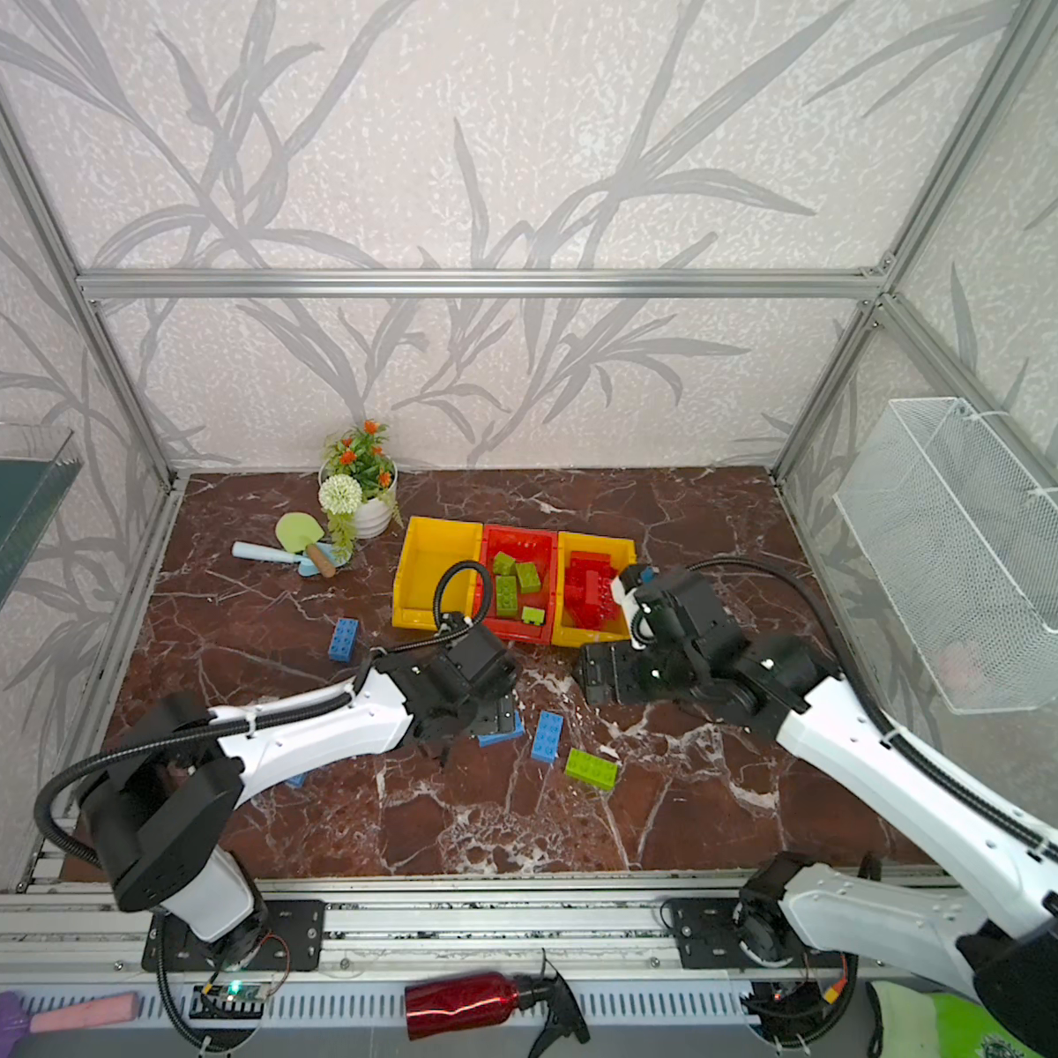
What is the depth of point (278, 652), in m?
1.00
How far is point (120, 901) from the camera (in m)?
0.43
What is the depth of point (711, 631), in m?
0.58
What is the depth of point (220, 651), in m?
1.00
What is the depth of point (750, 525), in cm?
115.7
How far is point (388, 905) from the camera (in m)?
0.78
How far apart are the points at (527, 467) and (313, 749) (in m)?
0.83
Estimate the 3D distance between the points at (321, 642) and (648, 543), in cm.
57.9
